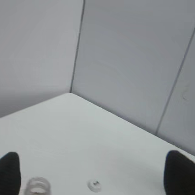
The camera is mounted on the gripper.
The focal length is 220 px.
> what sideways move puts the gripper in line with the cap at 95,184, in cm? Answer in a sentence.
For the fingers to line up with the cap at 95,184, the hand should shift 1.4 centimetres to the right.
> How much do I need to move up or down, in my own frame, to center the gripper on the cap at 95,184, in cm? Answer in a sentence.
In the end effector's frame, the cap at 95,184's up/down displacement from the approach line is 29.3 centimetres down.
